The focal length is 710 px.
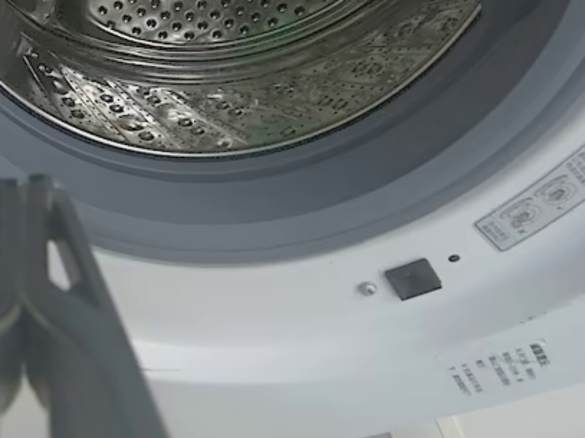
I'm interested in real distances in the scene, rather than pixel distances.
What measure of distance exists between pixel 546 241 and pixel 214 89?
39.7cm

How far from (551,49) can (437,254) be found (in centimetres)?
12.1

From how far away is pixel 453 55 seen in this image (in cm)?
41.1

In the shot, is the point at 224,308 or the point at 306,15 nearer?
the point at 224,308

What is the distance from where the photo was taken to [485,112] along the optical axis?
0.367 metres

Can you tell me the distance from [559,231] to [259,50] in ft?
1.377

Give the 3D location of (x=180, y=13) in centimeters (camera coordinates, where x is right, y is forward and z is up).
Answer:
(-10.7, 71.9, 20.7)

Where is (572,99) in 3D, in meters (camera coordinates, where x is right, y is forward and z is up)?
(0.116, 0.362, 0.053)

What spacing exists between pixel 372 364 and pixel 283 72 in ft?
1.245

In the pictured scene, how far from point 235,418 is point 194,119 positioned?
12.52 inches

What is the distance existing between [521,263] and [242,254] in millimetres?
137

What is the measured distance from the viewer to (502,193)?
394 mm

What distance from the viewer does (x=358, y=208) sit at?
0.392m

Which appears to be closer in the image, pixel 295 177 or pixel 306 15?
pixel 295 177

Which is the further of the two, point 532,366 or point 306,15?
point 306,15

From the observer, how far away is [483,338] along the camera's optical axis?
16.93 inches

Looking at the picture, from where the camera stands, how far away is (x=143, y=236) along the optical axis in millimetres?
392

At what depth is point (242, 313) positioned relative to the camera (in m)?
0.437

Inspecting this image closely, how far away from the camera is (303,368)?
1.464 ft

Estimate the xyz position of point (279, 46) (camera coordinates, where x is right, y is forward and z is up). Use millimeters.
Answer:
(-13, 760, 176)

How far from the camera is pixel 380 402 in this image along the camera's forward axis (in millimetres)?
462
